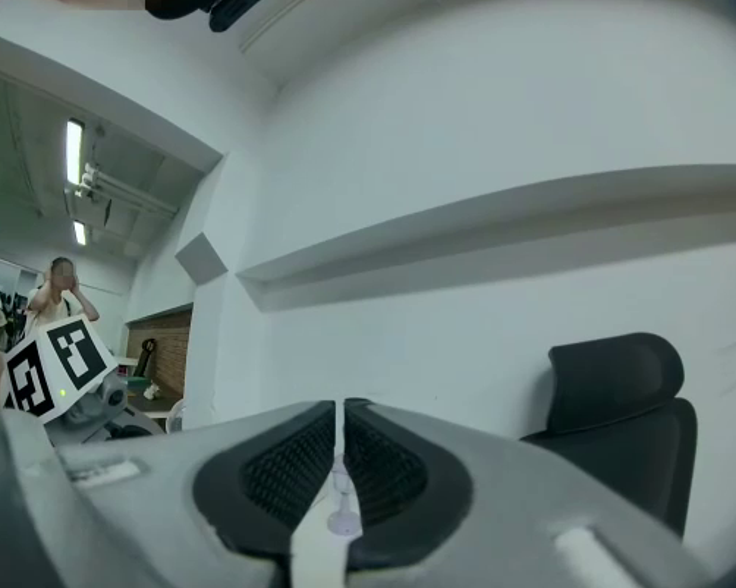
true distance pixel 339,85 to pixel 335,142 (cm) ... 50
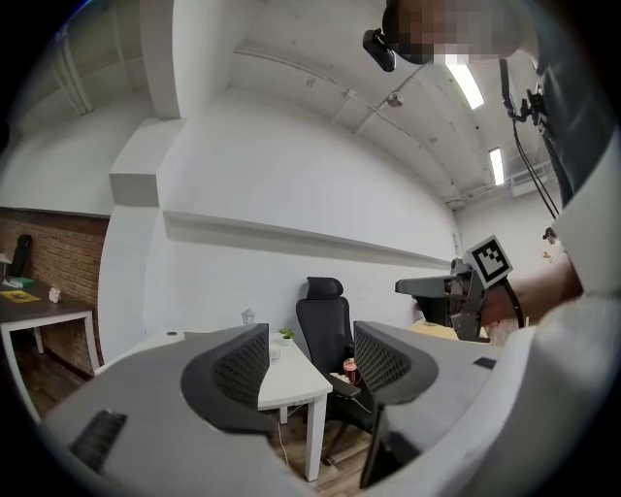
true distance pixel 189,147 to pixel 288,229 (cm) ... 102
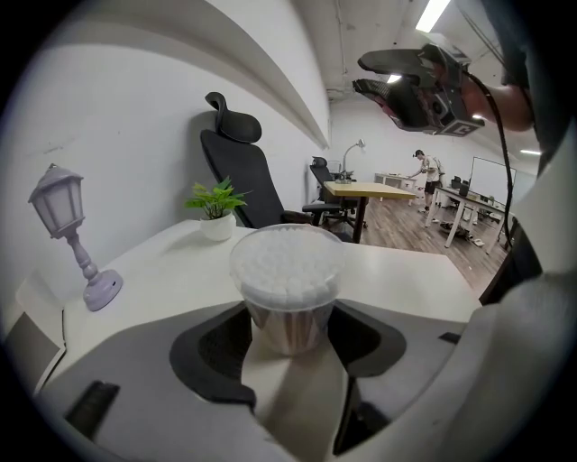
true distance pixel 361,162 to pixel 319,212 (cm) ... 363
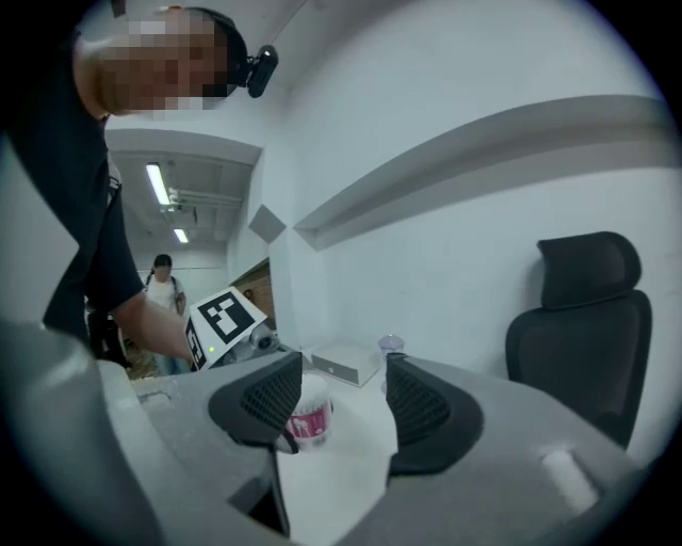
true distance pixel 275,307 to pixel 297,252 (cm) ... 50
